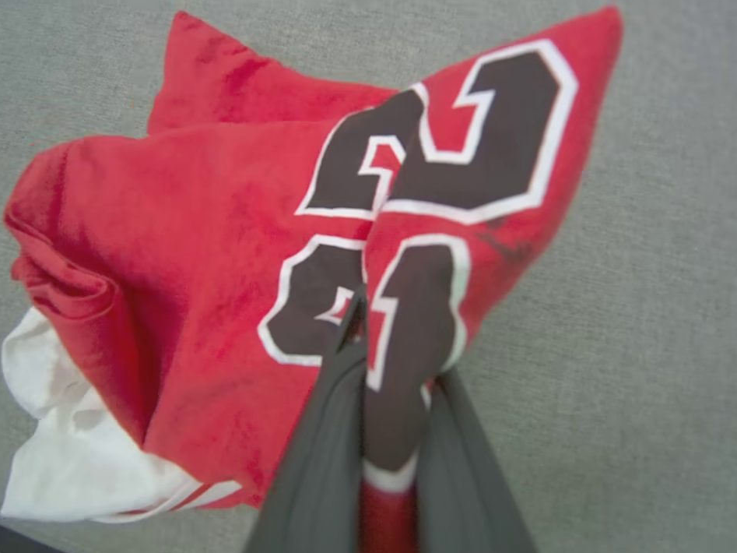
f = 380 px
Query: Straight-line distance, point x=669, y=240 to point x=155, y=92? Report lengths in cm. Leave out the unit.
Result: 26.9
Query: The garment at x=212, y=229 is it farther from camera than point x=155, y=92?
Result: no
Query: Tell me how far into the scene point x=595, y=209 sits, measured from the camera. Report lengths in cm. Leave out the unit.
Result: 17.8
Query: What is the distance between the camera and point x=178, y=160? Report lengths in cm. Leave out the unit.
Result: 14.6
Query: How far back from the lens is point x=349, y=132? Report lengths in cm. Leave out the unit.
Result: 11.5
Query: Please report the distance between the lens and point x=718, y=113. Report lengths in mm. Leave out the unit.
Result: 192
